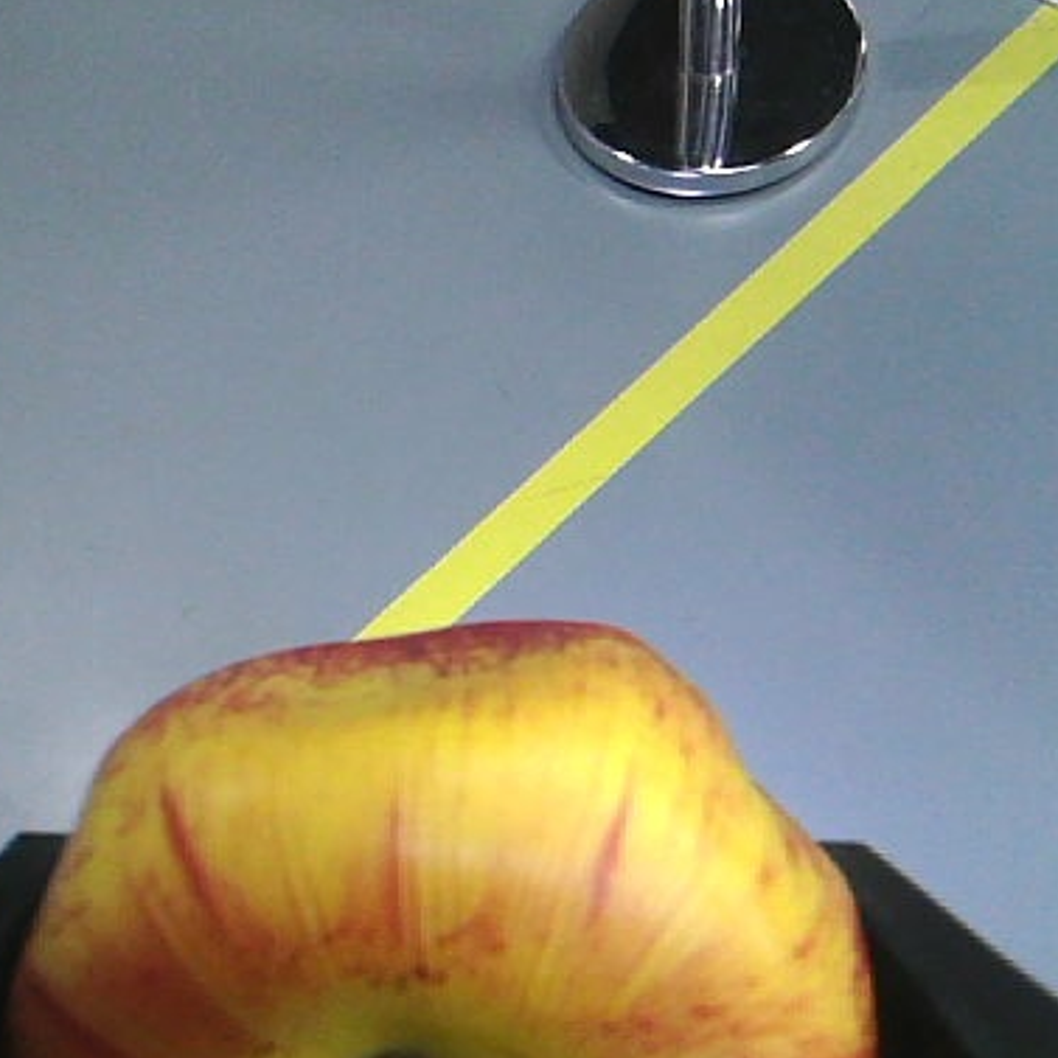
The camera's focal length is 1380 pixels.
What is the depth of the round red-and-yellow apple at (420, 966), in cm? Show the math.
Real span ≈ 6.0 cm
Opposite edges: (21, 966), (865, 966)
Span in the image = 865 - 21 = 844 px
Depth = focal length * real span / span in the image = 1380 * 6.0 / 844 = 9.8 cm
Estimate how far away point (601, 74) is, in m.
1.431
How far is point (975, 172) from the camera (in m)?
1.359
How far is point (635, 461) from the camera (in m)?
1.276
